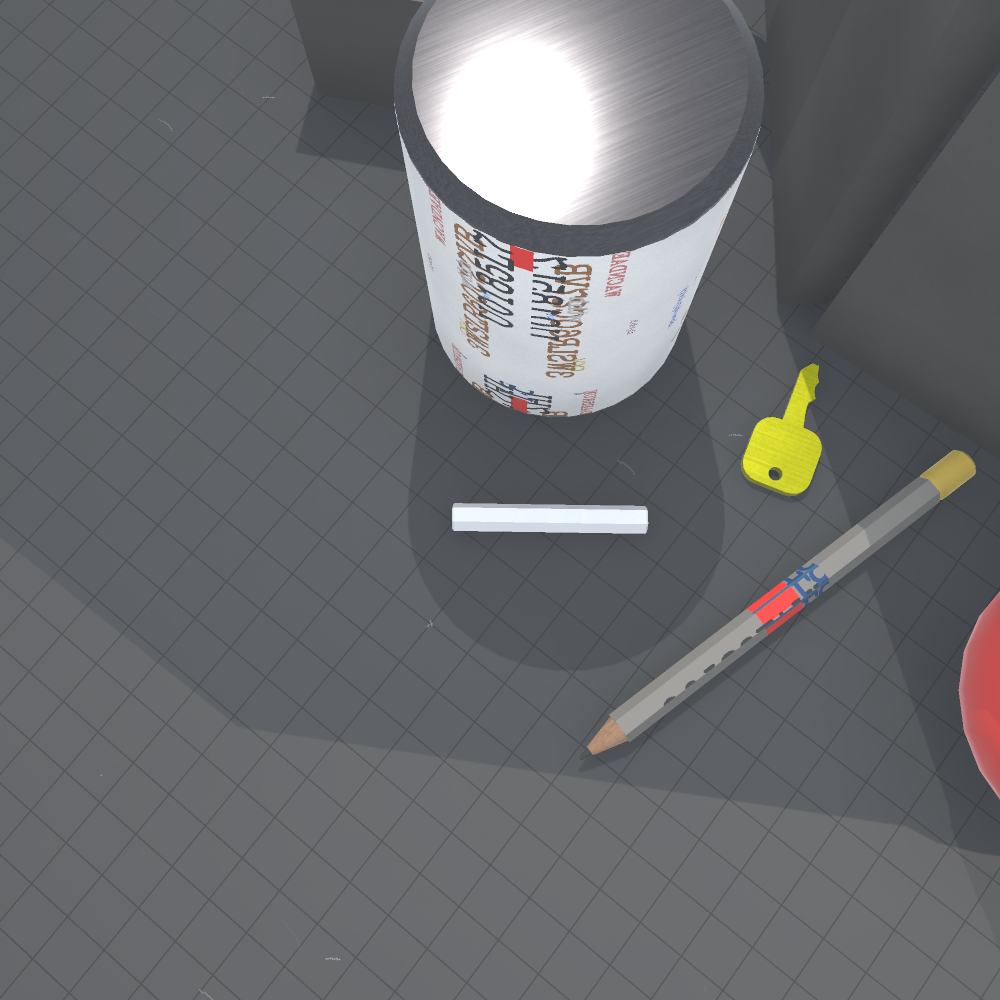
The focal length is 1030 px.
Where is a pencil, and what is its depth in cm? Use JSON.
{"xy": [782, 602], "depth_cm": 28.0}
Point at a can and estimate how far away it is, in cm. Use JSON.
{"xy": [571, 182], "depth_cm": 19.7}
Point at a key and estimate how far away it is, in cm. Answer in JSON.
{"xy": [785, 443], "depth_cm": 29.5}
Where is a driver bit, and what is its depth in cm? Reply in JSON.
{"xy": [549, 518], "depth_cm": 28.7}
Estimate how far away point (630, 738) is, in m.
0.274
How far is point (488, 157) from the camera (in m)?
0.198
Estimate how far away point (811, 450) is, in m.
0.295
